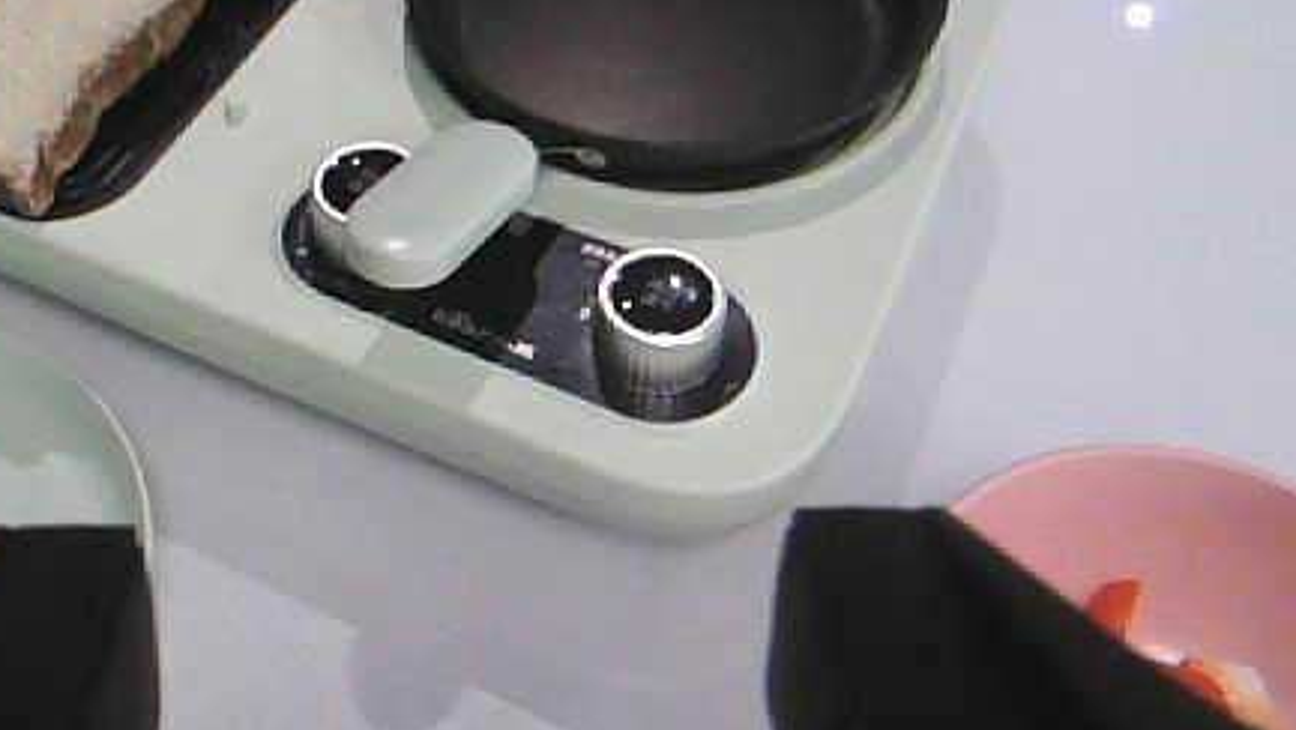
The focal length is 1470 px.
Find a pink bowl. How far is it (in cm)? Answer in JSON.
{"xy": [1258, 575], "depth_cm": 35.2}
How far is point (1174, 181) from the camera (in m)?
0.49
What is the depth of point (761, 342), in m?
0.38
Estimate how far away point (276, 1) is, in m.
0.47
